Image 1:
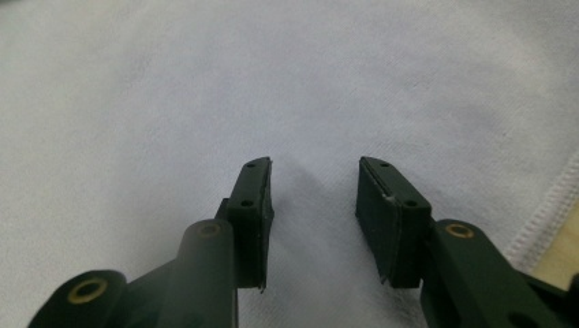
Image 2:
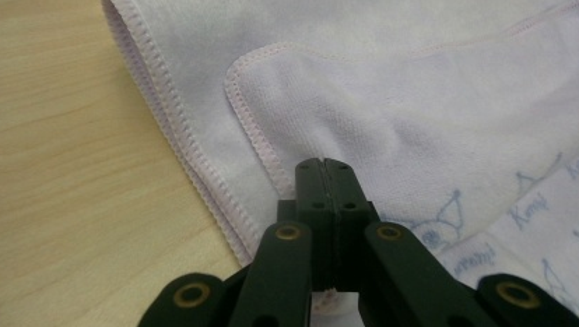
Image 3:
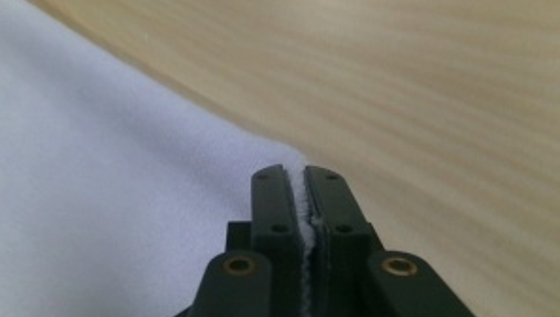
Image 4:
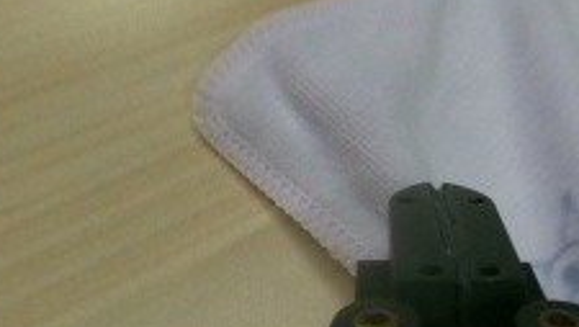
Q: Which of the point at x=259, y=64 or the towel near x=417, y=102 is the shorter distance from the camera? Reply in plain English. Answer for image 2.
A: Should be the point at x=259, y=64.
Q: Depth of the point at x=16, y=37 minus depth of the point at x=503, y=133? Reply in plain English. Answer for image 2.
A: Estimated -1.4 in.
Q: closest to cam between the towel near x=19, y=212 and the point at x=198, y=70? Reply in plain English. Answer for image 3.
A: Going with the towel near x=19, y=212.
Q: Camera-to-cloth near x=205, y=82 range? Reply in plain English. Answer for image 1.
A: The camera is 7.2 in from the cloth near x=205, y=82.
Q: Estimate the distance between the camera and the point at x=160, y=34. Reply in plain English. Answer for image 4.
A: The camera is 5.9 in from the point at x=160, y=34.
